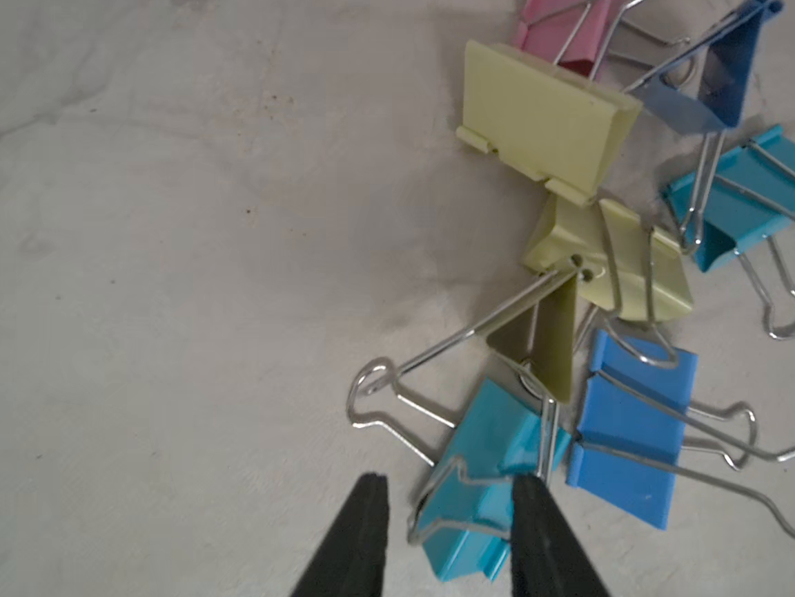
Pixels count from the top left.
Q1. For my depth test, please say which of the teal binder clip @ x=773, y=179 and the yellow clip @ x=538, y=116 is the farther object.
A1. The teal binder clip is more distant.

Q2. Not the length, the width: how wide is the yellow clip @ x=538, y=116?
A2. 3.3 centimetres, roughly.

